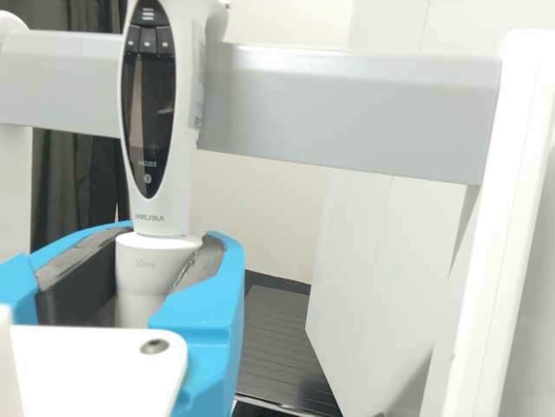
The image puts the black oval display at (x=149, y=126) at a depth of 0.113m.
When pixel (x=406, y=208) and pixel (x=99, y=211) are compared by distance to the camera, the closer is pixel (x=406, y=208).
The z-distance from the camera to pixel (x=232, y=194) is 1.020m.
